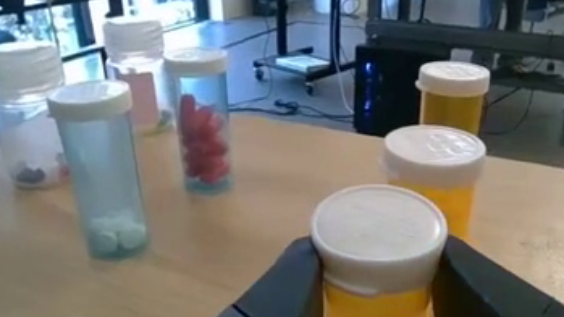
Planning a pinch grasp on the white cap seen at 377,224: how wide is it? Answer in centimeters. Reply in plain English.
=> 2.5 cm or so.
